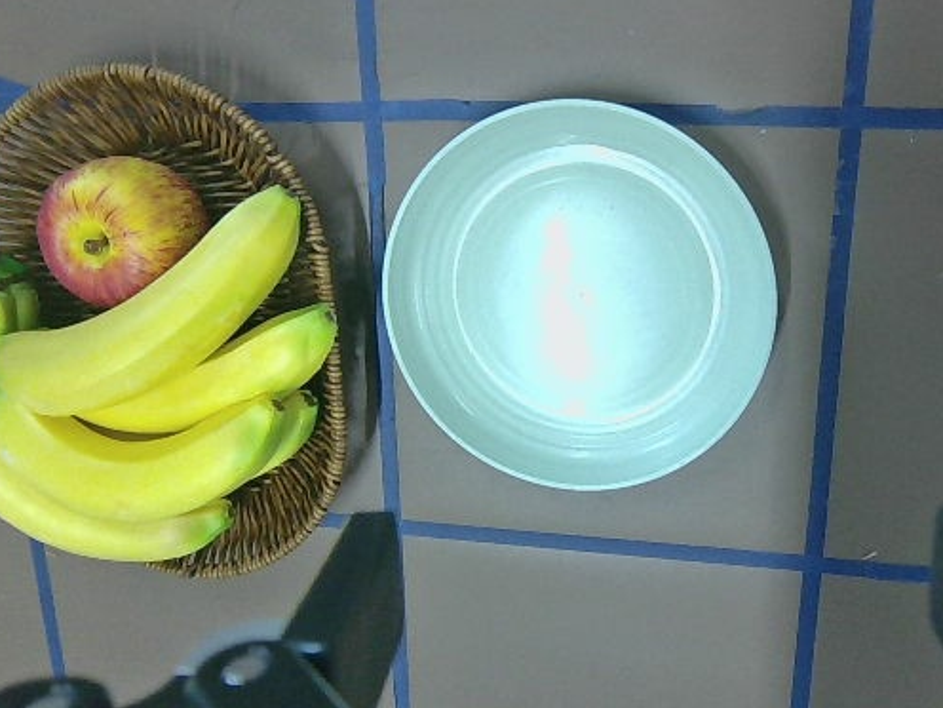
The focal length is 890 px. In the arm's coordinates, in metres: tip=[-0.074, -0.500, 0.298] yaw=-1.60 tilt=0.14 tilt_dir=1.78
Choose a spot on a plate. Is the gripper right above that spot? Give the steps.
Plate: at (578, 276)
Where the gripper would land: (717, 252)
Gap right in the image ≈ -0.070 m
Gap up in the image ≈ -0.014 m
Image right, in the arm's axes = (cos(yaw), sin(yaw)) = (cos(-1.60), sin(-1.60)) = (-0.029, -1.000)
Image up, in the arm's axes = (-sin(yaw), cos(yaw)) = (1.000, -0.029)
Move = gap right × image right + gap up × image up = -0.070 × (-0.029, -1.000) + (-0.014) × (1.000, -0.029) = (-0.012, 0.070) m
Goal = tip + move = (-0.074, -0.500) + (-0.012, 0.070) = (-0.086, -0.430) m
Length of the move = √((-0.012)² + 0.070²) = 0.071 m
Lined up (within 0.02 m)? 0.071 ≥ 0.02, so no
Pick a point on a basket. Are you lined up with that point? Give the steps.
Basket: at (115, 109)
Where the gripper would land: (717, 252)
Gap right in the image ≈ -0.304 m
Gap up in the image ≈ 0.073 m
Image right, in the arm's axes = (cos(yaw), sin(yaw)) = (cos(-1.60), sin(-1.60)) = (-0.029, -1.000)
Image up, in the arm's axes = (-sin(yaw), cos(yaw)) = (1.000, -0.029)
Move = gap right × image right + gap up × image up = -0.304 × (-0.029, -1.000) + 0.073 × (1.000, -0.029) = (0.082, 0.302) m
Goal = tip + move = (-0.074, -0.500) + (0.082, 0.302) = (0.008, -0.198) m
Length of the move = √(0.082² + 0.302²) = 0.313 m
Lined up (within 0.02 m)? 0.313 ≥ 0.02, so no
